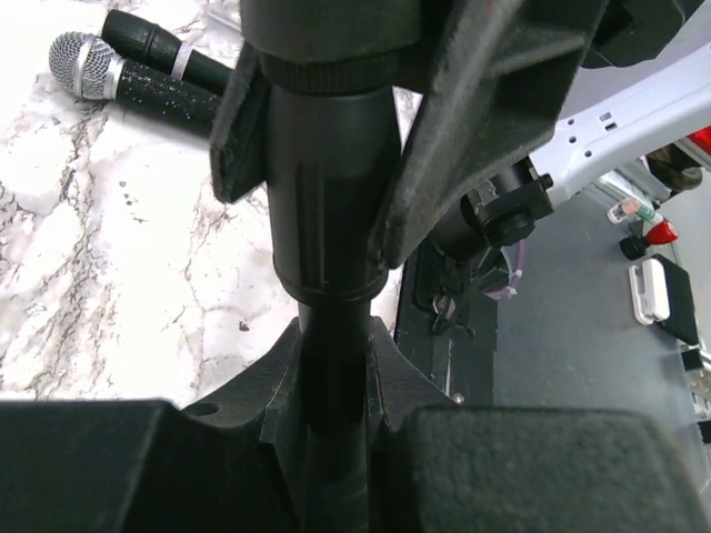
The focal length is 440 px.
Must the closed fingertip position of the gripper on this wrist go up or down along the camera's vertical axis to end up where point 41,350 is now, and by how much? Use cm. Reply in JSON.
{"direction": "down", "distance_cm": 3.3}

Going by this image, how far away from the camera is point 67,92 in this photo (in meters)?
0.368

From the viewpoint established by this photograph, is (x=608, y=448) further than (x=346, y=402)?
No

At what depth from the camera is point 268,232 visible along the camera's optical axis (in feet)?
1.338

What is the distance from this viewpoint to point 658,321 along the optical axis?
0.654 m

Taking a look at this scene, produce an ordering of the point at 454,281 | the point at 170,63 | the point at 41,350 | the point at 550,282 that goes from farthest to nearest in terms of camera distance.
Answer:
the point at 550,282
the point at 454,281
the point at 170,63
the point at 41,350

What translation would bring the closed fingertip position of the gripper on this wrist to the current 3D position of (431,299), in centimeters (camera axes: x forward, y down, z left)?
(31.2, 1.0, -8.3)

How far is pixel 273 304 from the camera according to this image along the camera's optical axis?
14.92 inches

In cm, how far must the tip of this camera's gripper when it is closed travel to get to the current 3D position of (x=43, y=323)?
25.0

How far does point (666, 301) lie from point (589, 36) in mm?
686

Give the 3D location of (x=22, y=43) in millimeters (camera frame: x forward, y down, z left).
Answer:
(368, -194, 287)

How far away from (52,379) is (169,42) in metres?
0.303

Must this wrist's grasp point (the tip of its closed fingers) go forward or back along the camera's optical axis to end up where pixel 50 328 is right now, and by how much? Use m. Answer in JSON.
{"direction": "forward", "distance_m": 0.141}

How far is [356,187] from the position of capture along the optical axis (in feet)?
0.252

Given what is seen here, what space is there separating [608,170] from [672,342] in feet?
1.516

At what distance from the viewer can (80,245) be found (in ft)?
1.056

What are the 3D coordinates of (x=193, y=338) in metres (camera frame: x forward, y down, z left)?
(0.334, 0.051, 0.127)

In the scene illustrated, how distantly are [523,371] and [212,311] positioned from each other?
0.345 metres

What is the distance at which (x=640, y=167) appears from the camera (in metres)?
0.854

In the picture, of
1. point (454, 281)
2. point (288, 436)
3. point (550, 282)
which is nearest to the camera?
point (288, 436)

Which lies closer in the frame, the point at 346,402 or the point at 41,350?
the point at 346,402

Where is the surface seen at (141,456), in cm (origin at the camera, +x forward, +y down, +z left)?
(3.1, 1.3, 1.6)

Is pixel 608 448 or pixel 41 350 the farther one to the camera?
pixel 41 350

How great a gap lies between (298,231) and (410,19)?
4.0cm

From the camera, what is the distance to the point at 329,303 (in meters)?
0.094

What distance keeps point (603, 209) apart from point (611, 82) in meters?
0.442

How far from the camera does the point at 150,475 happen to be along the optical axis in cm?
3.1
